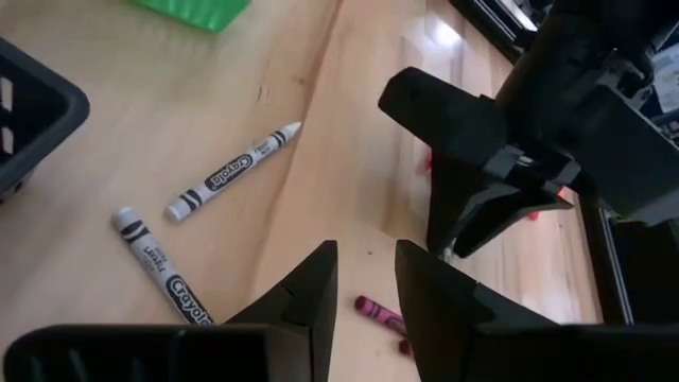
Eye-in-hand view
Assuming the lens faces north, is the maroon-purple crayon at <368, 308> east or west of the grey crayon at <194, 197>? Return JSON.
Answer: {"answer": "east"}
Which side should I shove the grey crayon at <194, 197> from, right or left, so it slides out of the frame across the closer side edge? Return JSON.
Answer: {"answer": "right"}
